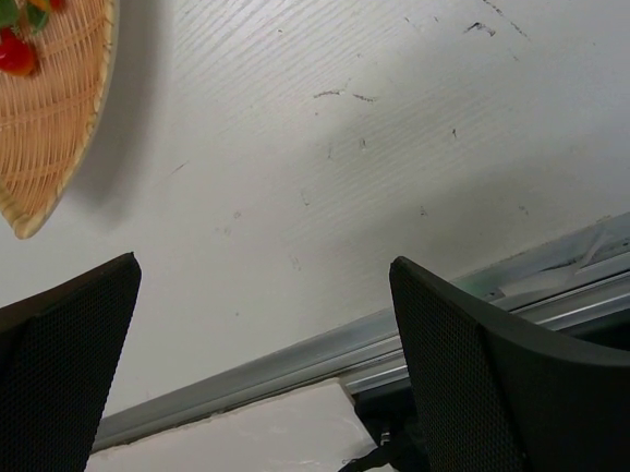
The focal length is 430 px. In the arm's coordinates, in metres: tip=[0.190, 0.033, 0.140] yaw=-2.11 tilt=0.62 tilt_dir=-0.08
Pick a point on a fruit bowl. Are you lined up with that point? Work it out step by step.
Fruit bowl: at (36, 134)
Going straight down, the gripper lands at: (335, 177)
Gap right in the image ~ -0.207 m
Gap up in the image ~ 0.019 m
Image right, in the arm's axes = (cos(yaw), sin(yaw)) = (cos(-2.11), sin(-2.11)) = (-0.513, -0.858)
Image up, in the arm's axes = (-sin(yaw), cos(yaw)) = (0.858, -0.513)
Move = gap right * image right + gap up * image up = -0.207 * (-0.513, -0.858) + 0.019 * (0.858, -0.513) = (0.122, 0.168) m
New position = tip + move = (0.190, 0.033) + (0.122, 0.168) = (0.312, 0.201) m
Distance to move = sqrt(0.122**2 + 0.168**2) = 0.208 m
Lined up (within 0.02 m)? 0.208 >= 0.02, so no
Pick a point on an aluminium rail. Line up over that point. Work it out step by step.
Aluminium rail: at (259, 374)
Going straight down, the gripper lands at: (335, 177)
Gap right in the image ~ -0.053 m
Gap up in the image ~ -0.168 m
Image right, in the arm's axes = (cos(yaw), sin(yaw)) = (cos(-2.11), sin(-2.11)) = (-0.513, -0.858)
Image up, in the arm's axes = (-sin(yaw), cos(yaw)) = (0.858, -0.513)
Move = gap right * image right + gap up * image up = -0.053 * (-0.513, -0.858) + (-0.168) * (0.858, -0.513) = (-0.117, 0.132) m
New position = tip + move = (0.190, 0.033) + (-0.117, 0.132) = (0.073, 0.165) m
Distance to move = sqrt((-0.117)**2 + 0.132**2) = 0.176 m
Lined up before the move (within 0.02 m)? 0.176 >= 0.02, so no
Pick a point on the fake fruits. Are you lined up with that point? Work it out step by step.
Fake fruits: at (11, 45)
Going straight down, the gripper lands at: (335, 177)
Gap right in the image ~ -0.212 m
Gap up in the image ~ 0.077 m
Image right, in the arm's axes = (cos(yaw), sin(yaw)) = (cos(-2.11), sin(-2.11)) = (-0.513, -0.858)
Image up, in the arm's axes = (-sin(yaw), cos(yaw)) = (0.858, -0.513)
Move = gap right * image right + gap up * image up = -0.212 * (-0.513, -0.858) + 0.077 * (0.858, -0.513) = (0.175, 0.142) m
New position = tip + move = (0.190, 0.033) + (0.175, 0.142) = (0.365, 0.175) m
Distance to move = sqrt(0.175**2 + 0.142**2) = 0.225 m
Lined up (within 0.02 m)? 0.225 >= 0.02, so no
